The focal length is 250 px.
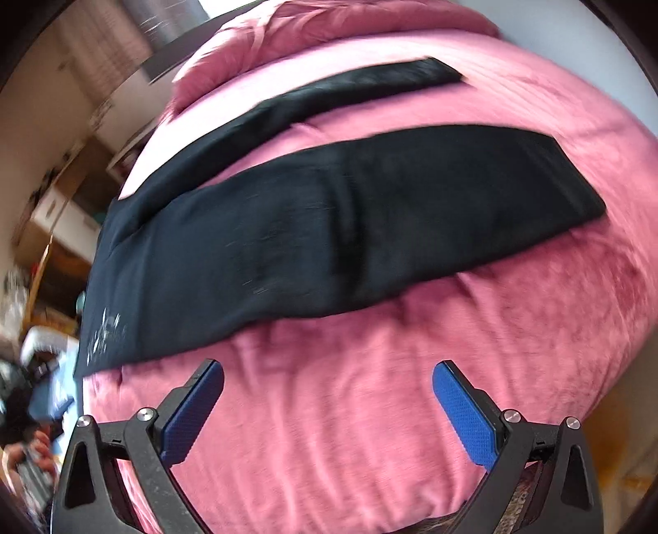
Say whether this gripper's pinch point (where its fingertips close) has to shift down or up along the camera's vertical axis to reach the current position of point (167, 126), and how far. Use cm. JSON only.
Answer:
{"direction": "up", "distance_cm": 62.3}

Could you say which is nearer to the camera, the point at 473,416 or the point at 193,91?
the point at 473,416

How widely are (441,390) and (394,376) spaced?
0.05 meters

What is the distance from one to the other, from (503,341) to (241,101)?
1.907ft

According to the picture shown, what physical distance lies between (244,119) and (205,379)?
36.2cm

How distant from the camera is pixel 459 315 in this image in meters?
0.15

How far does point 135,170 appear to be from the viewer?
0.49 m

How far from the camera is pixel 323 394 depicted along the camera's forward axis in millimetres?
156

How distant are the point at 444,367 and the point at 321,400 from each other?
89 millimetres

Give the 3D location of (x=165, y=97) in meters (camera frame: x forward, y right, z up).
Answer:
(1.132, -1.117, 1.314)

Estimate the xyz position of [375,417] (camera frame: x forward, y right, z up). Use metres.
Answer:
(0.139, 0.032, -0.085)

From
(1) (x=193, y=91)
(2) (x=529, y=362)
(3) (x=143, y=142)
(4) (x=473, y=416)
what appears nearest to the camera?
(4) (x=473, y=416)

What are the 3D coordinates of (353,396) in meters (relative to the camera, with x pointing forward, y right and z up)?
(0.150, 0.019, -0.073)

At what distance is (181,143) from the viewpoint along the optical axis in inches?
15.53

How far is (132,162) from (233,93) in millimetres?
1401

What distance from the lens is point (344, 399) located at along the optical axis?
0.15 meters

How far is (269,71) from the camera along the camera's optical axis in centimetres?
52.7

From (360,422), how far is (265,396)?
0.231 ft

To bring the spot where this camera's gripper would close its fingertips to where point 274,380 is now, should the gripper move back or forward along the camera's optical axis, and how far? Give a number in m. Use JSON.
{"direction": "forward", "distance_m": 0.040}

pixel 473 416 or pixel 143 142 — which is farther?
pixel 143 142

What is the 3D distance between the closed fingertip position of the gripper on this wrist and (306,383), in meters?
0.05

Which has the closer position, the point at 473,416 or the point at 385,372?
the point at 473,416

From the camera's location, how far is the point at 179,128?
515 mm

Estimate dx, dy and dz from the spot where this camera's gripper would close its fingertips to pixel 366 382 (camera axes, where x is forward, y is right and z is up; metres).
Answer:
(0.023, 0.027, -0.028)

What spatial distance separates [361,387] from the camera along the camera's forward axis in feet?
0.50

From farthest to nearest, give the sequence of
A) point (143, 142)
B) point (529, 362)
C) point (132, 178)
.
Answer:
point (143, 142) > point (132, 178) > point (529, 362)

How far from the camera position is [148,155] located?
506mm
